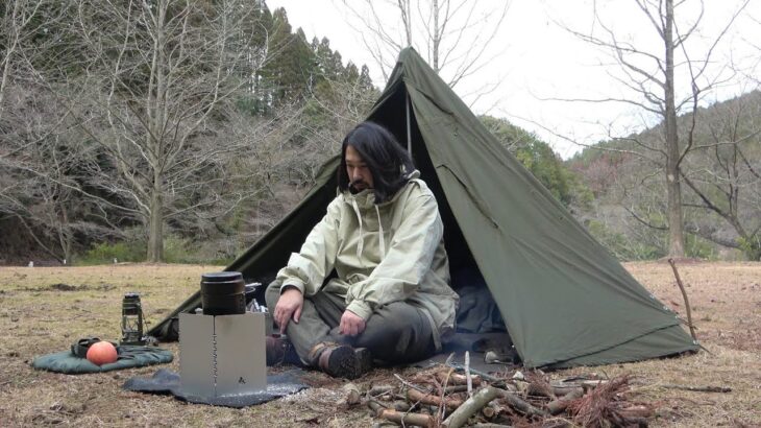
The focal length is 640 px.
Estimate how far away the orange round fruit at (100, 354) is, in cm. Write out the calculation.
Edges: (86, 354), (118, 354)
Real span ≈ 14.3 cm
Apparent span = 118 − 86 = 32 px
Depth = focal length × real span ÷ apparent span = 640 × 14.3 ÷ 32 = 286.0 cm
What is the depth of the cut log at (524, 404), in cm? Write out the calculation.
Edges: (497, 389), (544, 415)
Real span ≈ 15.8 cm
Apparent span = √((544 − 497)² + (415 − 389)²) = 54 px
Depth = focal length × real span ÷ apparent span = 640 × 15.8 ÷ 54 = 187.3 cm
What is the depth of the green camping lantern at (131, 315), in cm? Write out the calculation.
Edges: (131, 292), (133, 345)
Real span ≈ 27.1 cm
Apparent span = √((133 − 131)² + (345 − 292)²) = 53 px
Depth = focal length × real span ÷ apparent span = 640 × 27.1 ÷ 53 = 327.2 cm
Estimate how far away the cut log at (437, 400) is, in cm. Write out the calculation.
Edges: (406, 393), (458, 406)
Real span ≈ 16.5 cm
Apparent span = √((458 − 406)² + (406 − 393)²) = 54 px
Depth = focal length × real span ÷ apparent span = 640 × 16.5 ÷ 54 = 195.6 cm
